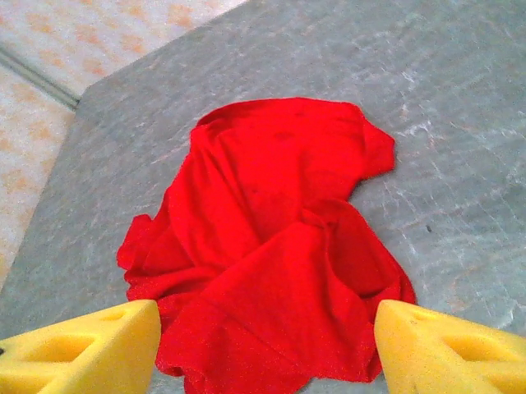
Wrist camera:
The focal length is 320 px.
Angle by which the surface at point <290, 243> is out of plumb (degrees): 71
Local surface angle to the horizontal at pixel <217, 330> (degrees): 54
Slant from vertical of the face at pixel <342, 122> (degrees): 84
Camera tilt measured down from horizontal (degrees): 50
